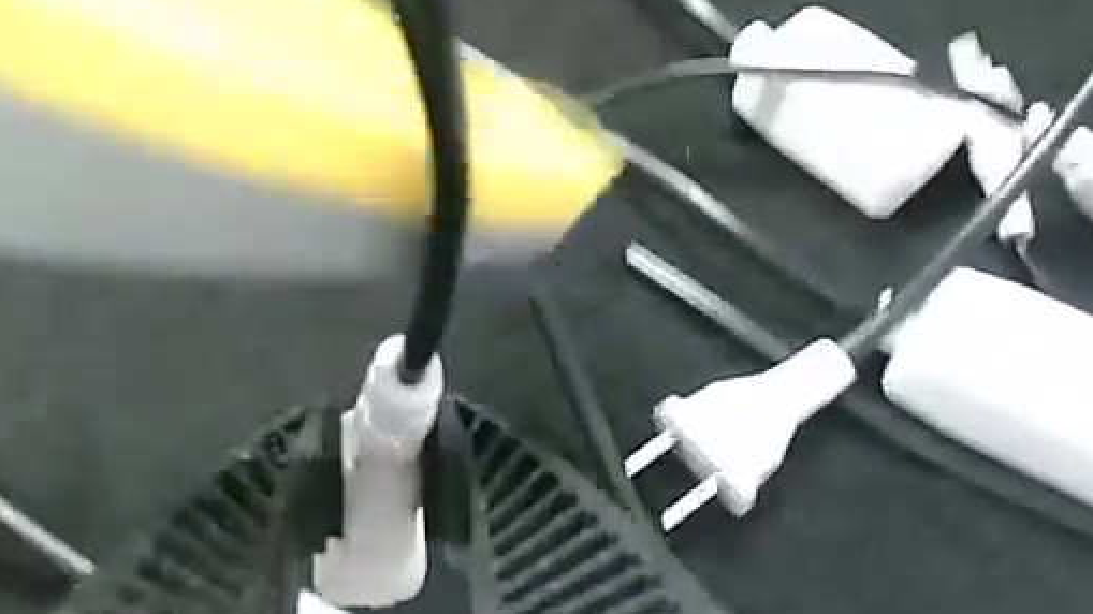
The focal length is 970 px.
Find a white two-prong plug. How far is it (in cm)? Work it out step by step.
Location: (733, 428)
Opposite edges: (725, 380), (763, 482)
Apparent size = √((763 − 725)² + (482 − 380)²) = 109 px
Physical size ≈ 2.2 cm
Depth = focal length × physical size ÷ apparent size = 970 × 2.2 ÷ 109 = 19.6 cm
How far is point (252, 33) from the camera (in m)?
0.066
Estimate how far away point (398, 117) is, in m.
0.073
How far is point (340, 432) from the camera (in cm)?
12.5
